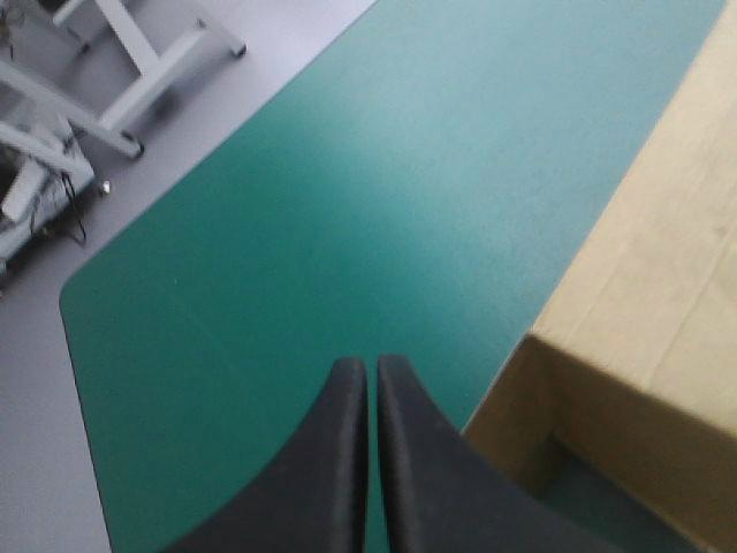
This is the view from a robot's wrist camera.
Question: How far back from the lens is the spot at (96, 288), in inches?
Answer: approximately 25.1 in

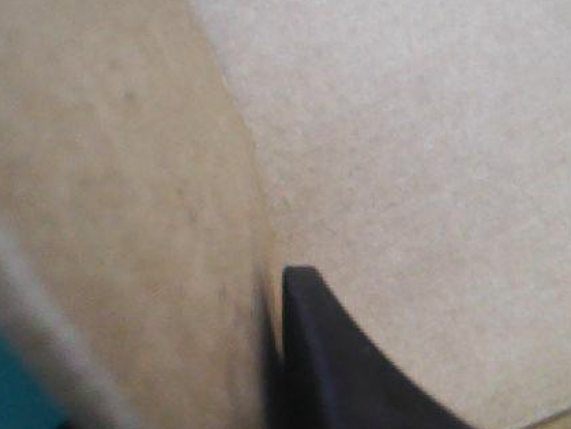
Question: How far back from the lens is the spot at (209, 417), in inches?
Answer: approximately 3.0 in

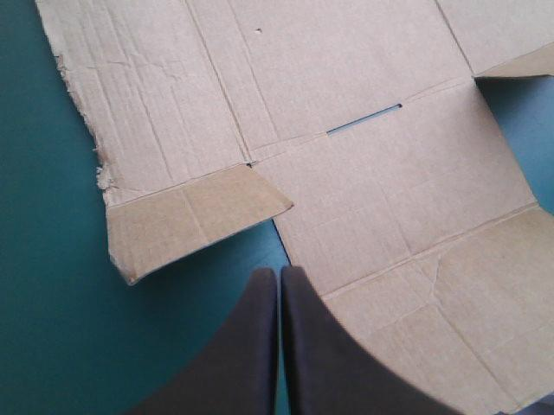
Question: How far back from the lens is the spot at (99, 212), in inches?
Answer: approximately 10.5 in

